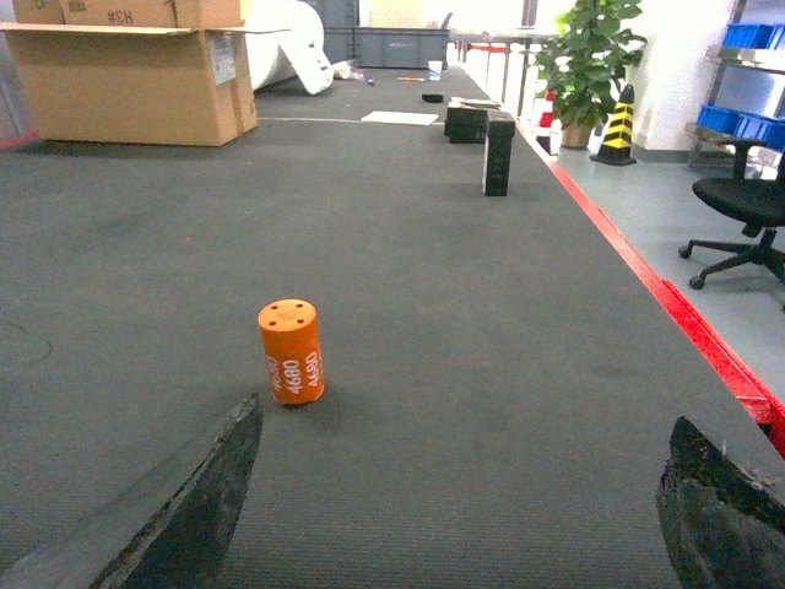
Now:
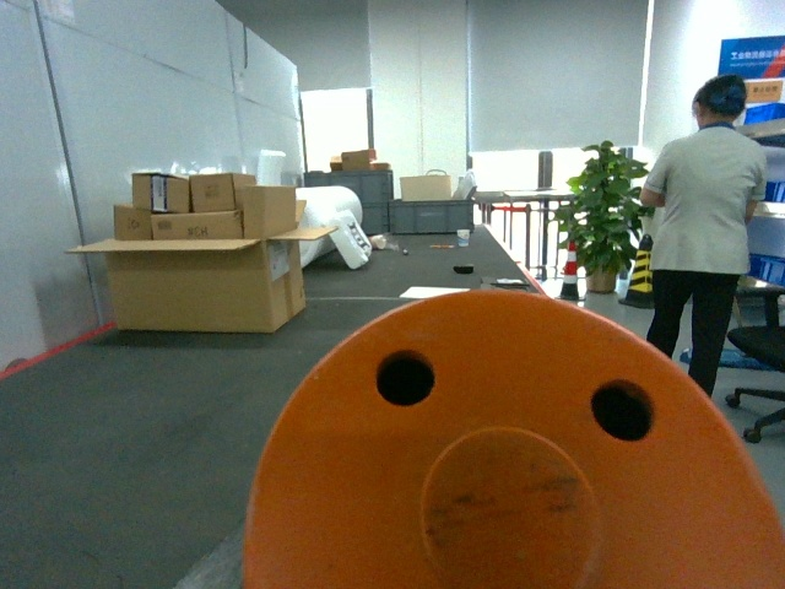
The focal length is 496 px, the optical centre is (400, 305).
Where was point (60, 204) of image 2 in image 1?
out of view
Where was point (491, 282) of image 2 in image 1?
[460, 101]
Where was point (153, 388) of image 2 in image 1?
[85, 190]
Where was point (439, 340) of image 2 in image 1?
moved
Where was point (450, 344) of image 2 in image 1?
moved
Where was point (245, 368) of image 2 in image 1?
[189, 176]
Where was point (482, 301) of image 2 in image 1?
moved
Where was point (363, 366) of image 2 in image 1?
moved
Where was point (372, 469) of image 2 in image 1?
moved
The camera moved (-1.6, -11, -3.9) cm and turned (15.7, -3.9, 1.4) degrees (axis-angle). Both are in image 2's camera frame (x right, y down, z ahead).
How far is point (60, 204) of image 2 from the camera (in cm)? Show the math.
Same point in image 1: out of view, so can't triangulate
Depth by eye ≈ 131.6 cm
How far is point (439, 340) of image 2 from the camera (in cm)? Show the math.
Same point in image 1: it moved, so can't triangulate
Depth by eye ≈ 8.0 cm
